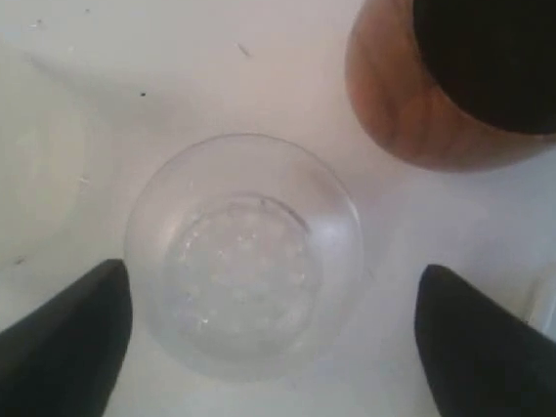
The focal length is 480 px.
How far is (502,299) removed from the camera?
19.3 centimetres

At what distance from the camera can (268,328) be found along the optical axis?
190 mm

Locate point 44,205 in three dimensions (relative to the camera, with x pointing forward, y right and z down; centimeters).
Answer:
(18.9, -9.2, -0.1)

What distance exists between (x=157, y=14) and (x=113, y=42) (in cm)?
2.1

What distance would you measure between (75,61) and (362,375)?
0.169 metres

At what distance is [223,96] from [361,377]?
12.3cm

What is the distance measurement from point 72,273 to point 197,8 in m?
0.117

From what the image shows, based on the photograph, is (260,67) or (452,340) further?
(260,67)

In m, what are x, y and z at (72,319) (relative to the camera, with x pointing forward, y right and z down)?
(0.087, -0.037, 0.020)

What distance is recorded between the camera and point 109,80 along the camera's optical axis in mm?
191

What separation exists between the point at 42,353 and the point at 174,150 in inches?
4.85

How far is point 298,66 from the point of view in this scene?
19.4cm

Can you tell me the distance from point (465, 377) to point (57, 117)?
172mm

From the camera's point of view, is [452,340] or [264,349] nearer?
[452,340]

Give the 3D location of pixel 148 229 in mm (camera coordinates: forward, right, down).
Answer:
(190, -51, 8)

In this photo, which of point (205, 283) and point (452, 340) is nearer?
point (452, 340)

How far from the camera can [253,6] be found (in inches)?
7.61

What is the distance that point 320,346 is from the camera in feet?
0.630

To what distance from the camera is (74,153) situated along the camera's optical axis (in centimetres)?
19.0

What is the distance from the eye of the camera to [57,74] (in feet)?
0.625

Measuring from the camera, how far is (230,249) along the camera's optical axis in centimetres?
18.8
